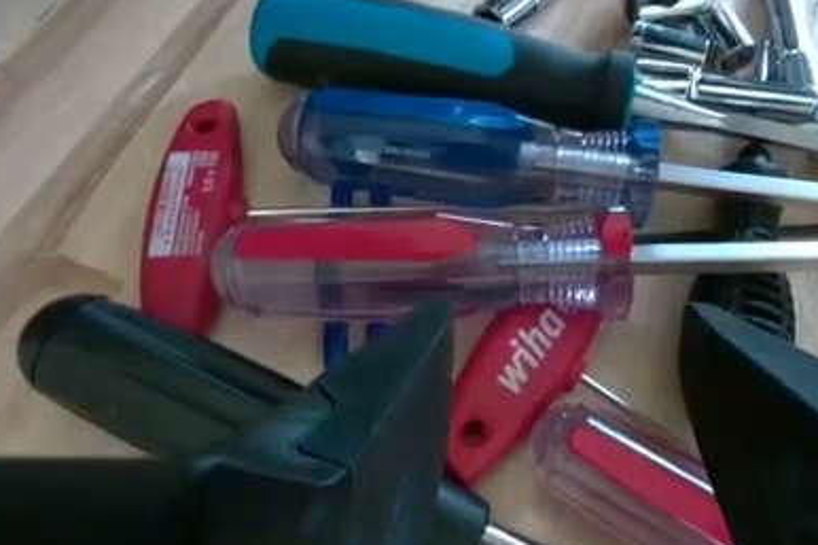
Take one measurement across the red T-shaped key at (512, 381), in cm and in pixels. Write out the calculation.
Actual span ≈ 2.3 cm
Edges: (475, 346), (543, 410)
Span in pixels = sqrt((543 - 475)^2 + (410 - 346)^2) = 93 px
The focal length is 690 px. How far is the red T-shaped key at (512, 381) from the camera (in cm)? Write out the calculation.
Distance = focal length * actual span / span in pixels = 690 * 2.3 / 93 = 17.1 cm
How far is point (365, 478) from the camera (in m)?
0.063
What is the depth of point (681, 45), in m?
0.232
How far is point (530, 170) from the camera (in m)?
0.188
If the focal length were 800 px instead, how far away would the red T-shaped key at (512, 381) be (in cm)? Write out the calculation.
Distance = focal length * actual span / span in pixels = 800 * 2.3 / 93 = 19.8 cm
